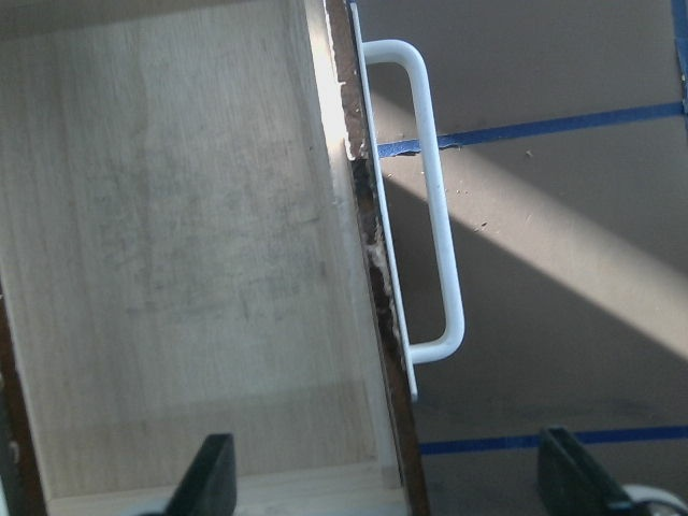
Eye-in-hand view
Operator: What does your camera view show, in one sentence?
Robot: An open wooden drawer with a white handle on its worn brown front edge, seen from above over a grey floor-like surface marked with blue tape.
Operator: Check whether pixel (362, 180) lies at a greater depth than pixel (438, 195). True or false?
Robot: false
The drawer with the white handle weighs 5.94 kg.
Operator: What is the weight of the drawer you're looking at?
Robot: The drawer weighs 5.94 kg.
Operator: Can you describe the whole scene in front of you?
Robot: A pale wooden compartment that looks like an empty open drawer fills the left side, and a white bar handle is fixed to its right edge. Beyond the handle is a grey-brown surface with strips of blue tape and a band of light across it. Dark gripper fingers show at the bottom of the view.
Operator: what depth is the handle located at (441, 215) at
Answer in cm. Roughly is fine. Write numbers in words.
Robot: twenty-six centimetres
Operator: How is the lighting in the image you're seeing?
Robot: It is uneven, with a bright diagonal band of light and dark shadow on the grey surface.
Operator: What is the range offset of pixel (159, 304) behind pixel (343, 91)? Answer in cm. Roughly is fine. Write numbers in words.
Robot: eight centimetres
